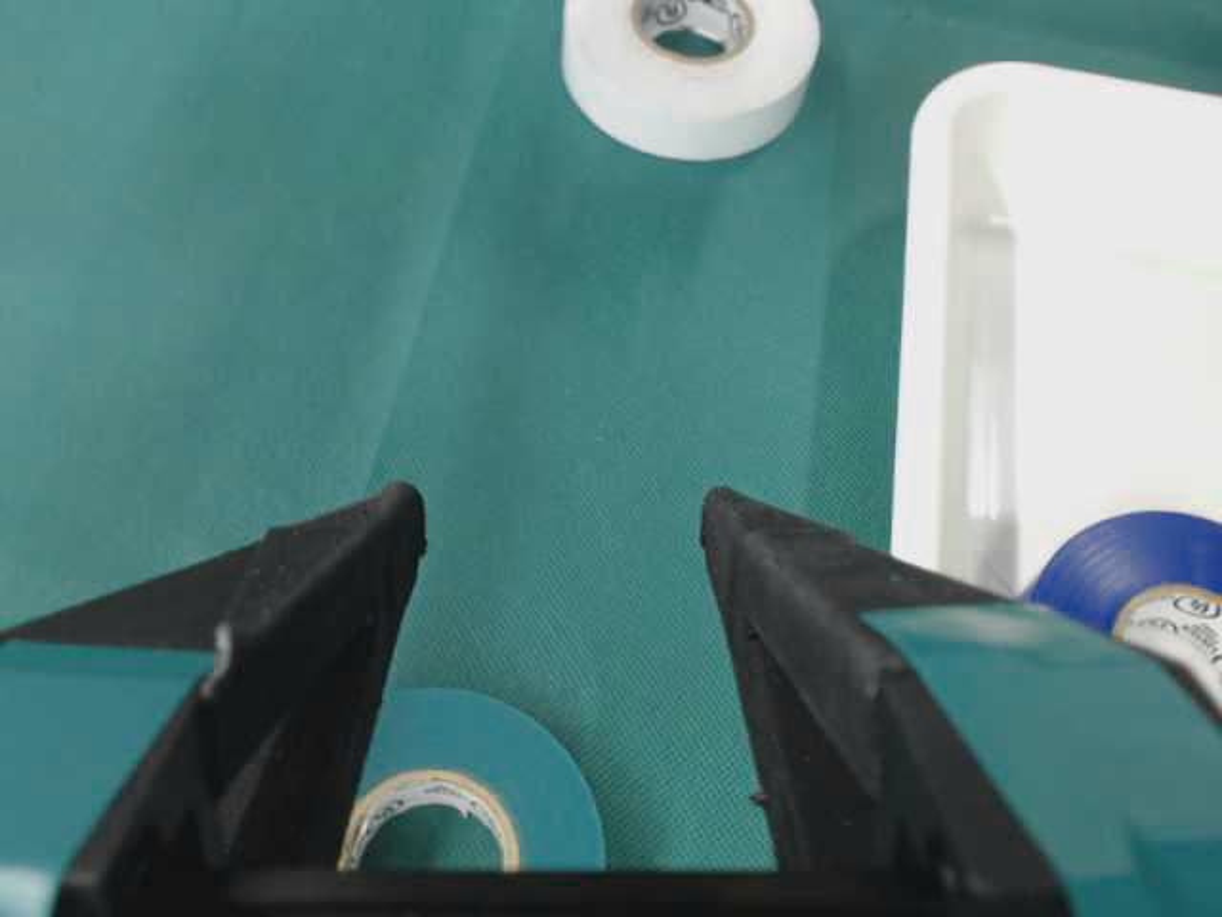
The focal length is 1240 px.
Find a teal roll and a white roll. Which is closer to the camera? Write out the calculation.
Teal roll: pixel (487, 784), depth ≈ 25.5 cm
White roll: pixel (692, 65), depth ≈ 34.9 cm
Compare the depths: 25.5 < 34.9
Closer: teal roll
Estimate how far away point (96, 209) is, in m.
0.342
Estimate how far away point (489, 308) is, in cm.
33.4
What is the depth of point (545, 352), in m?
0.328
